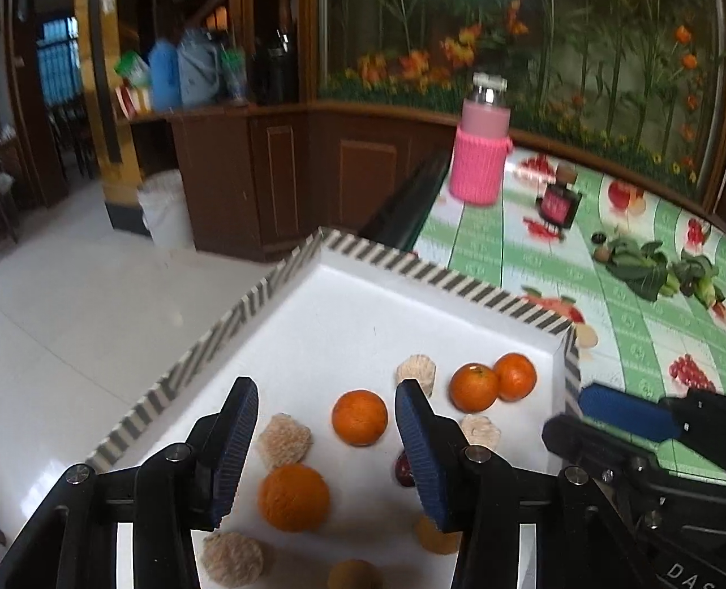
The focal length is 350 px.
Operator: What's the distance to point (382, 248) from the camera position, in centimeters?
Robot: About 27.5 centimetres.
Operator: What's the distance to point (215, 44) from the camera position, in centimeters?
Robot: About 106.6 centimetres.
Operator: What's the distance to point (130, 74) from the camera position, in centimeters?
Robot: About 112.9 centimetres.
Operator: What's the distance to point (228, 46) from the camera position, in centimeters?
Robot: About 116.4 centimetres.
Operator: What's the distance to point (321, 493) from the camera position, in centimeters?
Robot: About 13.7 centimetres.
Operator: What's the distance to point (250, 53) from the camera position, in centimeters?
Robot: About 112.7 centimetres.
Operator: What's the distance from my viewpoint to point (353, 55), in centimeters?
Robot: About 114.3 centimetres.
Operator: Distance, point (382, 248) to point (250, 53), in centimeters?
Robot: About 135.6 centimetres.
